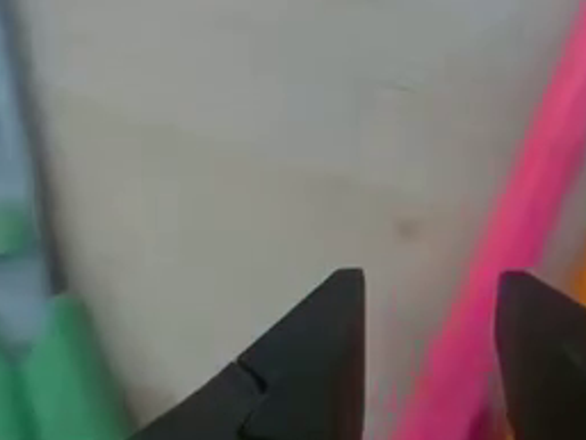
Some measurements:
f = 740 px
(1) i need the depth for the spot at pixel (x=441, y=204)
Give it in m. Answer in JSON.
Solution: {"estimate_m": 0.134}
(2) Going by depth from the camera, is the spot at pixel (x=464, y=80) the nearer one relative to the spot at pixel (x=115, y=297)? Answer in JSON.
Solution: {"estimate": true}
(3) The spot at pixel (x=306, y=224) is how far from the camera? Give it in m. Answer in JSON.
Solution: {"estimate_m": 0.141}
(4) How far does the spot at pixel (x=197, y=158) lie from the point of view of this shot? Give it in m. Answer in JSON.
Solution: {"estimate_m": 0.145}
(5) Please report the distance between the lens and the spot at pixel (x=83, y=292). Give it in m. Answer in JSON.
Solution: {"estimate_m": 0.154}
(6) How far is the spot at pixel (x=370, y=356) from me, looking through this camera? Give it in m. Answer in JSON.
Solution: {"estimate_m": 0.140}
